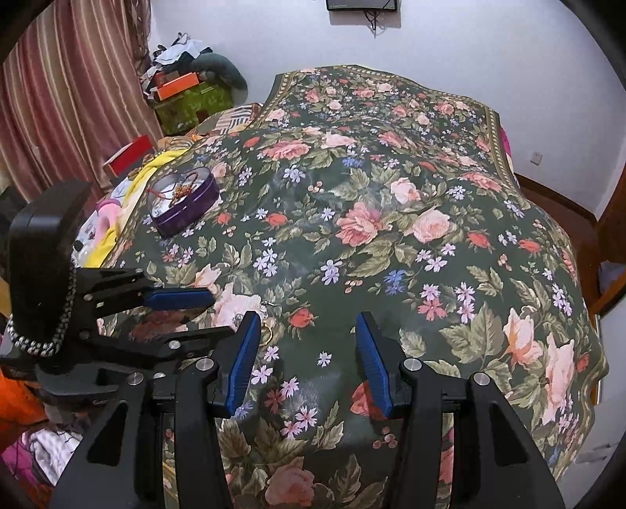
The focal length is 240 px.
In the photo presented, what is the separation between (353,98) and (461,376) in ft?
2.471

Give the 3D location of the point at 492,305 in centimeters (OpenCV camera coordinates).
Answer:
(11.3, 2.8, 11.2)

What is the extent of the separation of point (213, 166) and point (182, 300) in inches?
9.72

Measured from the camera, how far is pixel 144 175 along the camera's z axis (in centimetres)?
49.4

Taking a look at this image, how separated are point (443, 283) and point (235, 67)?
1854 millimetres

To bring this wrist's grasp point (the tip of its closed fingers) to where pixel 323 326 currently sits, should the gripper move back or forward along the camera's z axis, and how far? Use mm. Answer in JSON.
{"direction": "forward", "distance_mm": 32}

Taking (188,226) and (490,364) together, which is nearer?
(490,364)

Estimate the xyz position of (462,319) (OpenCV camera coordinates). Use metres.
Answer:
(0.090, 0.035, 0.113)

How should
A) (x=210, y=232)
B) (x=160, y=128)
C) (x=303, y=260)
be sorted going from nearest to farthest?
(x=303, y=260), (x=210, y=232), (x=160, y=128)

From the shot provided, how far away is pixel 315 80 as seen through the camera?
61.0 centimetres

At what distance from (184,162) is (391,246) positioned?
0.376 m

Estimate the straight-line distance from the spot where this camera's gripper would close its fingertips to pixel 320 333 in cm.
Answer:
3.5

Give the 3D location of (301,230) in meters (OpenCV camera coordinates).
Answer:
(-0.004, -0.029, 0.247)

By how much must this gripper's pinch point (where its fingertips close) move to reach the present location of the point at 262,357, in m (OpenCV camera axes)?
(-0.032, 0.035, 0.035)

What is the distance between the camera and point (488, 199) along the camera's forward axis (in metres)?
0.186

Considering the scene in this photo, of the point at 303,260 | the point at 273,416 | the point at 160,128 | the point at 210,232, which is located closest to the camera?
the point at 273,416

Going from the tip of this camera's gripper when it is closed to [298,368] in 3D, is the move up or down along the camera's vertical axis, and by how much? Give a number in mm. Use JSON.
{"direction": "down", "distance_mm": 35}

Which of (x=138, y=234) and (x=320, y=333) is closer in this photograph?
(x=320, y=333)

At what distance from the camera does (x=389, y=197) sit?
24.0 centimetres

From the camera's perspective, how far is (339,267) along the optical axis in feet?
0.677

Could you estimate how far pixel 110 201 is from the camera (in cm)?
57.1

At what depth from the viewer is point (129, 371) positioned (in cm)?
9.4

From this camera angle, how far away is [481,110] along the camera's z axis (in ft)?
1.676

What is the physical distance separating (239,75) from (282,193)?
1.670 metres

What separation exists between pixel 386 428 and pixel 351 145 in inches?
12.27

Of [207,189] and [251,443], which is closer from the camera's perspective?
[251,443]

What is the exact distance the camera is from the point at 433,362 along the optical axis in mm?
106
